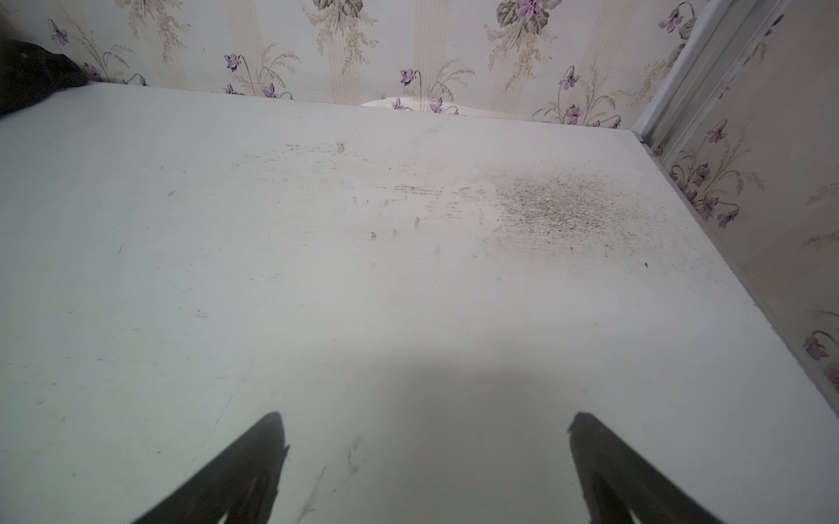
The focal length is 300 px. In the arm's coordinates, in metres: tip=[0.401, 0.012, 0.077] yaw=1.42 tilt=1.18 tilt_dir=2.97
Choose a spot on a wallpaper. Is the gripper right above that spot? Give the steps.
Wallpaper: pixel (572, 62)
Going straight down, the gripper lands at: (415, 464)
Error right in the image: about 0.193 m
Error up in the image: about 0.392 m
Image right, in the arm's axes = (cos(yaw), sin(yaw)) = (cos(1.42), sin(1.42)) = (0.150, 0.989)
Image up, in the arm's axes = (-sin(yaw), cos(yaw)) = (-0.989, 0.150)
Move = error right * image right + error up * image up = 0.193 * (0.150, 0.989) + 0.392 * (-0.989, 0.150) = (-0.359, 0.250) m
New position = tip + move = (0.401, 0.012) + (-0.359, 0.250) = (0.042, 0.262) m
Length of the move = sqrt((-0.359)^2 + 0.250^2) = 0.437 m
Lined up (within 0.02 m)? 0.437 >= 0.02, so no
